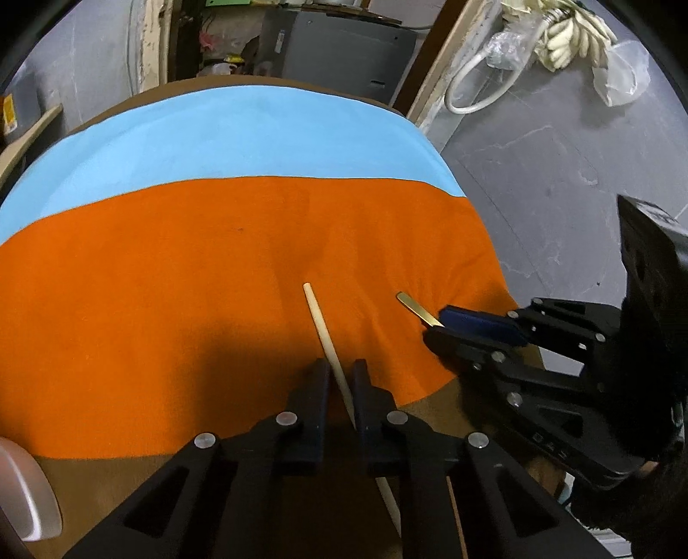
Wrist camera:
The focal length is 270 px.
Question: For my depth test, please say which of the surface at (268, 325) and the brown tabletop near (301, 495) is the farther object.
Answer: the surface at (268, 325)

Question: Report the depth value at the orange cloth near (172, 301).
Answer: about 4 inches

Question: Who's farther from the camera here, the surface at (218, 432) or the wooden stick near (320, 327)?
Answer: the wooden stick near (320, 327)

Question: At what distance from the camera does the surface at (331, 306) appear?
Answer: about 5 inches

Question: Out of the surface at (119, 263) and the surface at (423, 295), which one is the farther away?
Answer: the surface at (423, 295)

